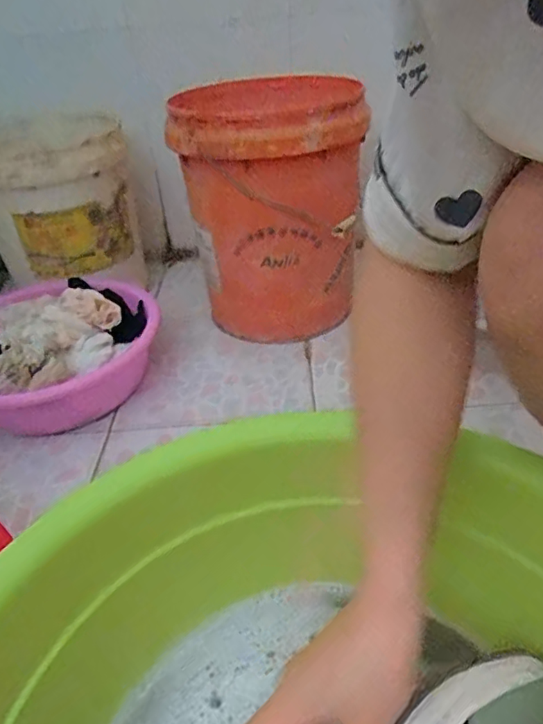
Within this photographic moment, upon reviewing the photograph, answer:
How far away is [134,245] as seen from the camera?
1049 mm

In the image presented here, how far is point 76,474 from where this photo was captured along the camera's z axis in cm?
72.8

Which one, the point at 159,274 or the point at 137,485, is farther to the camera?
the point at 159,274

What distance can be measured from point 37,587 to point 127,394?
1.545ft

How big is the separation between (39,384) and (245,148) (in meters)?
0.413

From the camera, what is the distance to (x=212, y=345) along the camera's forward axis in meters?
0.936

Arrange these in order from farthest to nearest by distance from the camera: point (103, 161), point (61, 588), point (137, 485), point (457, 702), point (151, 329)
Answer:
point (103, 161) → point (151, 329) → point (137, 485) → point (61, 588) → point (457, 702)

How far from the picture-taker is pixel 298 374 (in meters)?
0.869

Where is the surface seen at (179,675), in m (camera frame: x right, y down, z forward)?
(-0.076, 0.259, 0.443)

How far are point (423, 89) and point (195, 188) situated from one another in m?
0.590

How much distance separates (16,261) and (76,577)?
807 mm

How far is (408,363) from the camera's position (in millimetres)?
341

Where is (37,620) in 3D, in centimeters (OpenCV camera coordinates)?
(-15.9, 17.5, 36.4)

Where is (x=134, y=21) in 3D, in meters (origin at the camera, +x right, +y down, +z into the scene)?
(-0.263, -0.653, 1.038)

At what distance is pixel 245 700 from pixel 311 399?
1.489 ft

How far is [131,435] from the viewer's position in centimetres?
76.4

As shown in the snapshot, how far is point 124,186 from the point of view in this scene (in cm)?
98.7

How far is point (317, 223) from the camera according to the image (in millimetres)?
829

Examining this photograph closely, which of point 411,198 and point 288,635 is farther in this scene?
point 288,635

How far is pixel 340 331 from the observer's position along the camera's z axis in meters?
0.940

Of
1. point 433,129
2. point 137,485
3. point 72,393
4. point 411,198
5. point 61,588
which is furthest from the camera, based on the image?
point 72,393

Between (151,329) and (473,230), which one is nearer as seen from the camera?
(473,230)

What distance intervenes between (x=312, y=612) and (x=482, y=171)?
38.2cm
